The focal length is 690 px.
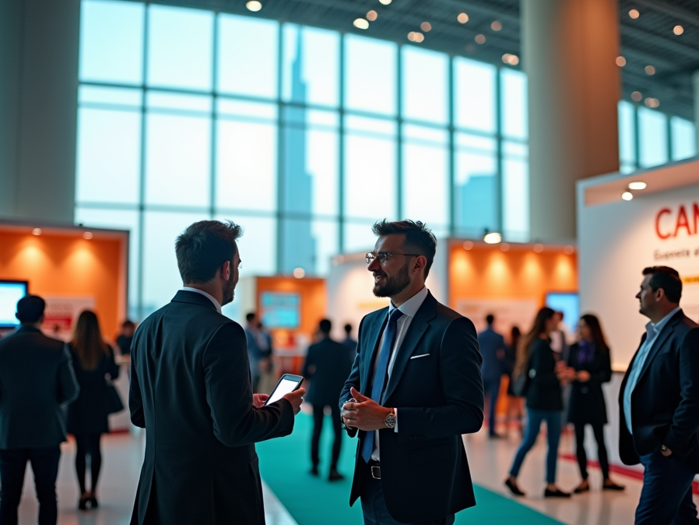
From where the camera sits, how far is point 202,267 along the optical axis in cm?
220

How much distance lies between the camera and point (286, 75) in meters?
15.3

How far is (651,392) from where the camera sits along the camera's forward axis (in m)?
3.07

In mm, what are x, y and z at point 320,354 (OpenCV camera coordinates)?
(-281, 889, 6660)

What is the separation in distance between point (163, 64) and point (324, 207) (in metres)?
4.44

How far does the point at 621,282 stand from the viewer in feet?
23.3

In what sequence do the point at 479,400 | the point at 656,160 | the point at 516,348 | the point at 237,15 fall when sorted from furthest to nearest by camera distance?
the point at 656,160 > the point at 237,15 > the point at 516,348 > the point at 479,400

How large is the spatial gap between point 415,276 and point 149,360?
0.92 meters

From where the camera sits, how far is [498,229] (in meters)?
16.8

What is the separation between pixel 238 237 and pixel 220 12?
13.9 m

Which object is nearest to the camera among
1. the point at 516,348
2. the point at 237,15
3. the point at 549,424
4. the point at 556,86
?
the point at 549,424

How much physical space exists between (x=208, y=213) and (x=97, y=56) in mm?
3761

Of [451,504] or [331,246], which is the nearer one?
[451,504]

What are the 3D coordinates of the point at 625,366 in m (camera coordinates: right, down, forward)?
(2.75, 1.03, 6.84)

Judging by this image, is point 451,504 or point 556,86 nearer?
point 451,504

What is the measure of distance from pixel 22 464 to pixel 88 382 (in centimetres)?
136

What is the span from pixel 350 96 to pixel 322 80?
2.36 feet

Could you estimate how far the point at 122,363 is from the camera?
8753 mm

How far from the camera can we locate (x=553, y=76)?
11.4 metres

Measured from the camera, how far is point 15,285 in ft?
28.1

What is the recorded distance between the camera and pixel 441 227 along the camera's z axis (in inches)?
636

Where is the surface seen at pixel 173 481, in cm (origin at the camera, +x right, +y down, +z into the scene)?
(-53, 66, 209)

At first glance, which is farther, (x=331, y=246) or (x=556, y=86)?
(x=331, y=246)
